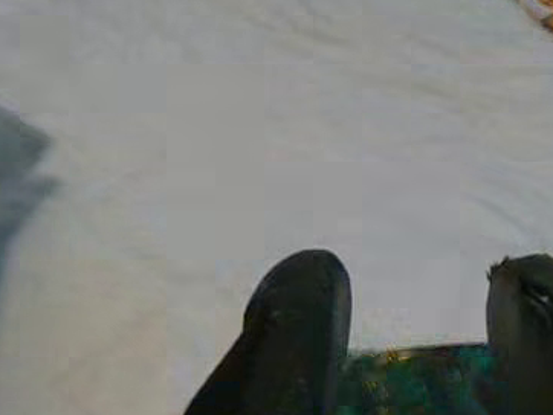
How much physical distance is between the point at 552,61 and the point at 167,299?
521 millimetres

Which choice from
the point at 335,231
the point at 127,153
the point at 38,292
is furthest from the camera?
the point at 127,153

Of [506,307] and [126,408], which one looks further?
[126,408]

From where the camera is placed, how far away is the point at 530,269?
82 millimetres

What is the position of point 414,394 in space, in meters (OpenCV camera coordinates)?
(0.065, 0.090, 0.287)

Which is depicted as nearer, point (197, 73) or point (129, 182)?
point (129, 182)

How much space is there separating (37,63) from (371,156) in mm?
302

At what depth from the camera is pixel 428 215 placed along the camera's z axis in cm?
42.4

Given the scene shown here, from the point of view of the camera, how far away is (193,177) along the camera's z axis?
44.3 cm

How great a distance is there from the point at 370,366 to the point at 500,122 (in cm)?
32.6

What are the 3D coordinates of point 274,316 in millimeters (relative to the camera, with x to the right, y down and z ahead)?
(0, 14, 81)

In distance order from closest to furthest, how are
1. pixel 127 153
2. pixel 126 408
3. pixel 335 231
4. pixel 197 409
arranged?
pixel 197 409 → pixel 126 408 → pixel 335 231 → pixel 127 153

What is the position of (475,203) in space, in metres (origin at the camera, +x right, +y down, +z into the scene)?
(0.145, -0.003, 0.439)

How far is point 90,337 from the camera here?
321 mm

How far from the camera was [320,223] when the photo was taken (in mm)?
409

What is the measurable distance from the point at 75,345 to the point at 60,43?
375 millimetres

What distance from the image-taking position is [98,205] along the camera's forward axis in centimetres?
41.1

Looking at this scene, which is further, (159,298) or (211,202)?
(211,202)

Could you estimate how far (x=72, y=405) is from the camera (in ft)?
0.943

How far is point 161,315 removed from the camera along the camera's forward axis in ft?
1.102

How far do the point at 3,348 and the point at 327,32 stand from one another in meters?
0.485

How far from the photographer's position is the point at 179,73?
573 mm

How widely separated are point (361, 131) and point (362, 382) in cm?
26.7
